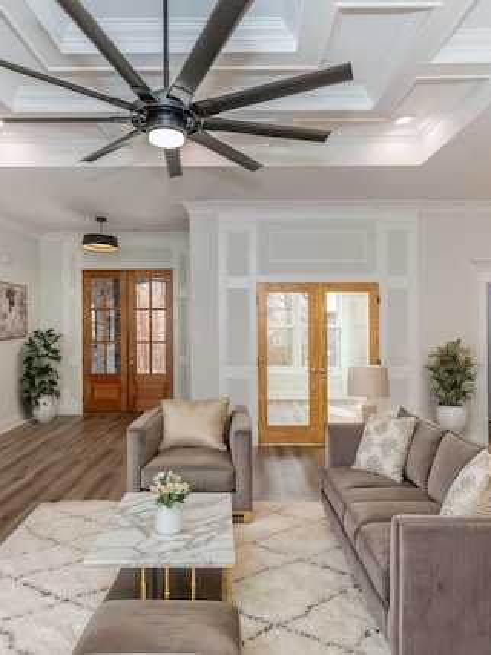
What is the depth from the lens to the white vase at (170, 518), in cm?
231.1
